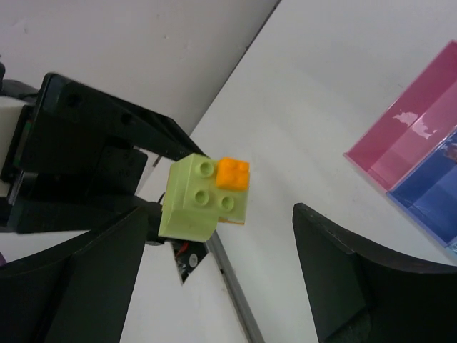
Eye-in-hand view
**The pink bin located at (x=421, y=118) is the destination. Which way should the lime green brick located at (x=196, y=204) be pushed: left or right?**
right

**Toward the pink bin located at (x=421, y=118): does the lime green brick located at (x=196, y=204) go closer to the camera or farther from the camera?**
farther

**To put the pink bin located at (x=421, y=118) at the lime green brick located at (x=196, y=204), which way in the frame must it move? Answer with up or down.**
down

